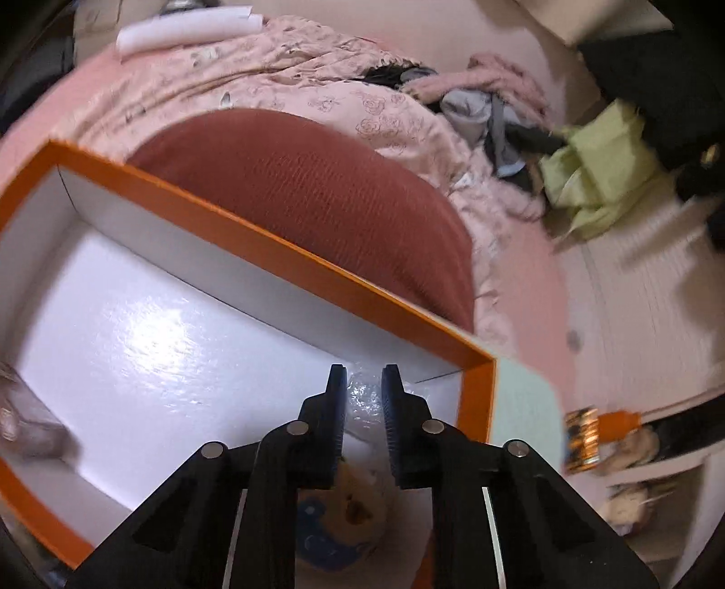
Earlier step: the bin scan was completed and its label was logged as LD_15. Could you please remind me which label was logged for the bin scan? LD_15
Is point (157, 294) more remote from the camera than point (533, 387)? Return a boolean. False
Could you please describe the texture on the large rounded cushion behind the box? Fine ribbed lines
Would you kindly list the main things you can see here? Black gripper, orange-rimmed white box, reddish-brown cushion, patterned bedding, clothes, white roll
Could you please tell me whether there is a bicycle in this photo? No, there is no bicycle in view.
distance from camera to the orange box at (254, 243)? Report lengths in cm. 8.8
